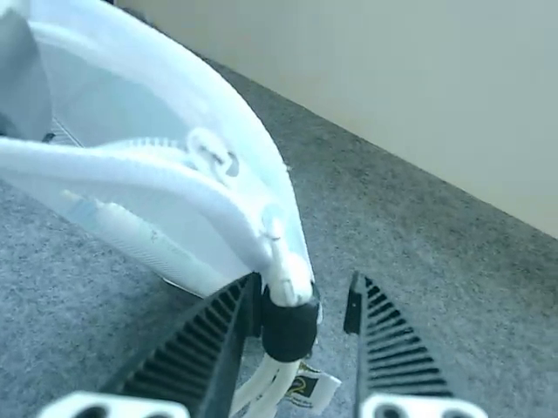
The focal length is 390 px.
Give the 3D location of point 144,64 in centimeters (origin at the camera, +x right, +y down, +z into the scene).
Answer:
(-3.6, -3.6, 9.9)

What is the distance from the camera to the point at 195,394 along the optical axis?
0.08 metres

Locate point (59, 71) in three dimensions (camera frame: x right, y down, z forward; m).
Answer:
(-0.068, -0.041, 0.116)

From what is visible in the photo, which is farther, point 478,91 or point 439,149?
point 439,149

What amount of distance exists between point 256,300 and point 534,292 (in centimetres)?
29.9

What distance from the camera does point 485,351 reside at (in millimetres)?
282

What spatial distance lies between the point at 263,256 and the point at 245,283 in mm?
12

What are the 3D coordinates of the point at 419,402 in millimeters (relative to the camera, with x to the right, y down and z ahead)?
(26, 39, 79)

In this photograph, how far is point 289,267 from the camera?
0.12 metres

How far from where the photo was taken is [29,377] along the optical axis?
8.76 inches

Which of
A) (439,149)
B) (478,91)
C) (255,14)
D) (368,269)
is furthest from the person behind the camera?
(255,14)

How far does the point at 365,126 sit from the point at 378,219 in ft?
0.44

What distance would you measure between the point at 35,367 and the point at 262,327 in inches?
6.96

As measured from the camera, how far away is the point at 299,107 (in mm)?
480

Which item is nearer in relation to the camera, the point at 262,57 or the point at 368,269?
the point at 368,269

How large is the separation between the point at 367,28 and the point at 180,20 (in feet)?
0.95

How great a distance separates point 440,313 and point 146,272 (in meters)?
0.22

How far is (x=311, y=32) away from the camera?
0.43 meters

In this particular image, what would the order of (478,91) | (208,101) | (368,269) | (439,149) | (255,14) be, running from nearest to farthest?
1. (208,101)
2. (368,269)
3. (478,91)
4. (439,149)
5. (255,14)

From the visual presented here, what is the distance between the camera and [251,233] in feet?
0.35

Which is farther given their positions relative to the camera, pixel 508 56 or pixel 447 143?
pixel 447 143

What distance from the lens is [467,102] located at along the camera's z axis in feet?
1.21

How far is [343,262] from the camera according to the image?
31.9cm
